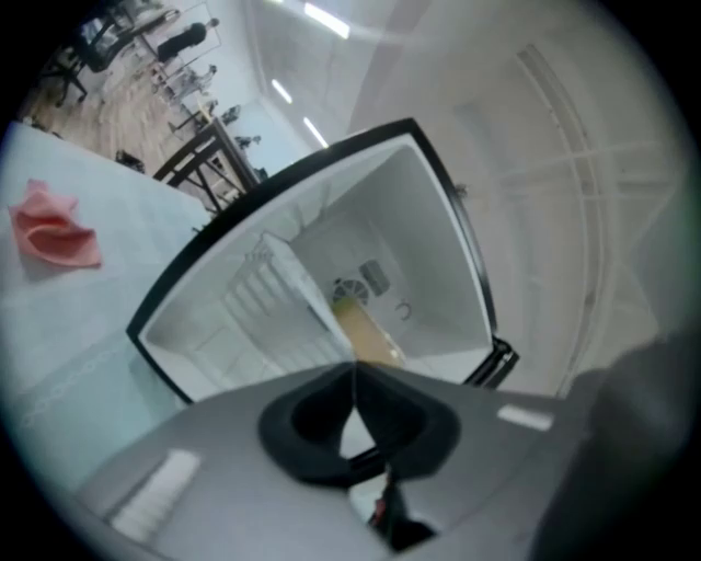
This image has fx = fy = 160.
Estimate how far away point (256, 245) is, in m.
0.186
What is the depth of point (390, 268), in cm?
38.3
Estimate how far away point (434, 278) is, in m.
0.277
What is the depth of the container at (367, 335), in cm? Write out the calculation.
Real size ~ 4.3 cm
Opposite edges: (350, 342), (378, 328)
Apparent size = sqrt((378 - 350)**2 + (342 - 328)**2) = 31 px
Distance = focal length * real size / apparent size = 160 * 4.3 / 31 = 22.2 cm
